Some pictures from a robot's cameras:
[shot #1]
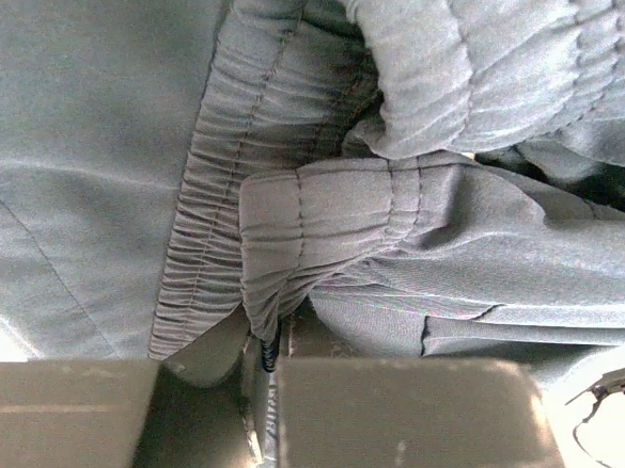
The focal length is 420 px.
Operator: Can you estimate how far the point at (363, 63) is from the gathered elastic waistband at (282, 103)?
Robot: 1.8 cm.
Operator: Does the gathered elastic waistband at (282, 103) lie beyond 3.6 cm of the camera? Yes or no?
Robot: Yes.
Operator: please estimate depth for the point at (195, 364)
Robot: 7.6 cm.
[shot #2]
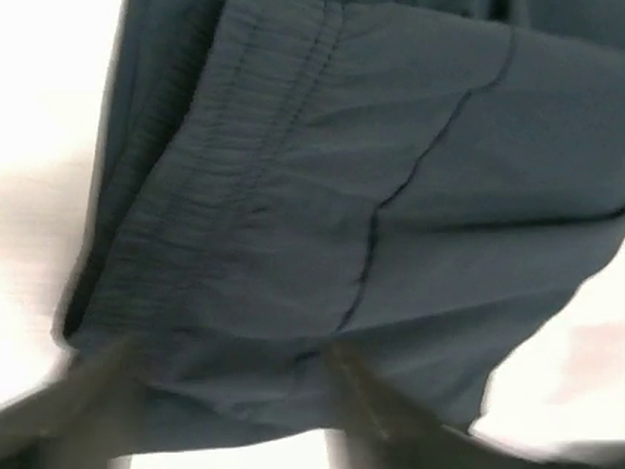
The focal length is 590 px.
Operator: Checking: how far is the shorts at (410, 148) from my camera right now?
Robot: 23.9 cm.
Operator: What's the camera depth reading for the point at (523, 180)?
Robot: 25.8 cm.
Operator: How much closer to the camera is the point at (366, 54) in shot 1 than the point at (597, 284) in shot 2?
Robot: 30.6 cm.
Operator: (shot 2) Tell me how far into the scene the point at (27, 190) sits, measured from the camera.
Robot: 23.3 cm.
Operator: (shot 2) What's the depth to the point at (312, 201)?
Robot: 24.1 cm.
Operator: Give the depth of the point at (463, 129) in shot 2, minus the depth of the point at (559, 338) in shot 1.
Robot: 10.2 cm.
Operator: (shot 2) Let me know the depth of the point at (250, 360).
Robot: 27.4 cm.
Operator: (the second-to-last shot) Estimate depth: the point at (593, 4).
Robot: 7.3 cm.
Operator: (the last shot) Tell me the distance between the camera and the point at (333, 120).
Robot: 22.1 cm.
